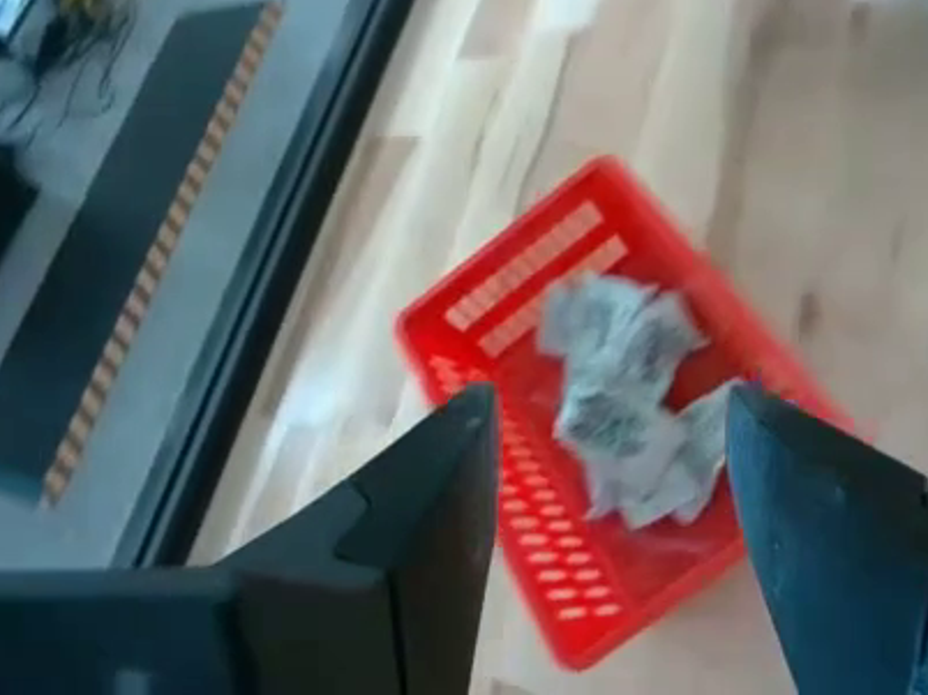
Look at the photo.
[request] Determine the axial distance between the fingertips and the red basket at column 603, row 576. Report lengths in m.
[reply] Measured along the approach axis, the fingertips are short of the red basket at column 603, row 576 by 0.128 m.
